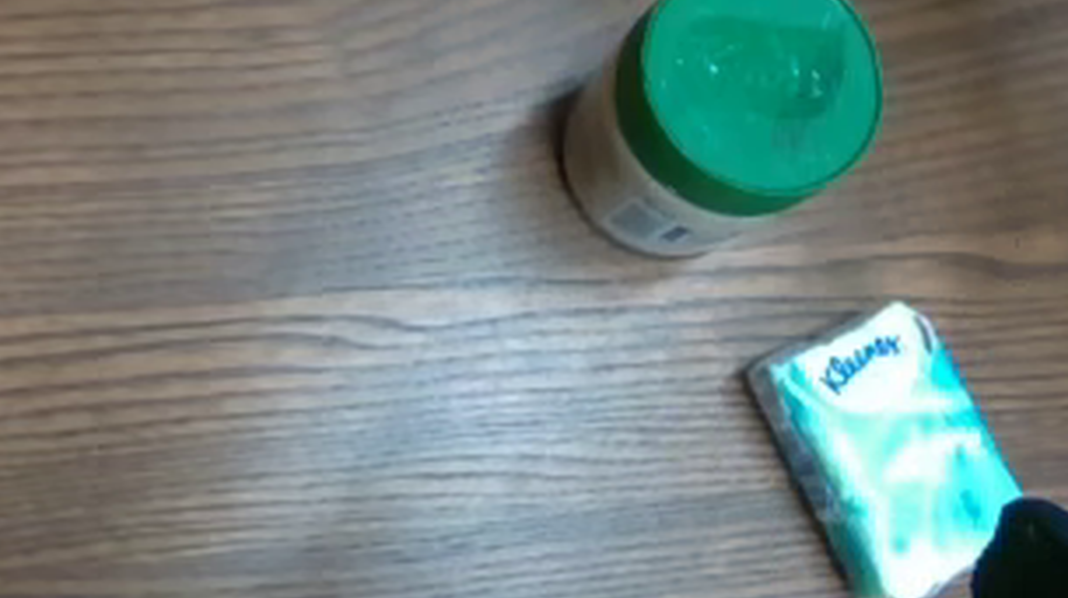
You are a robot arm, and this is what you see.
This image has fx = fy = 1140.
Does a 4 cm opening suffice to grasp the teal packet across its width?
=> nope
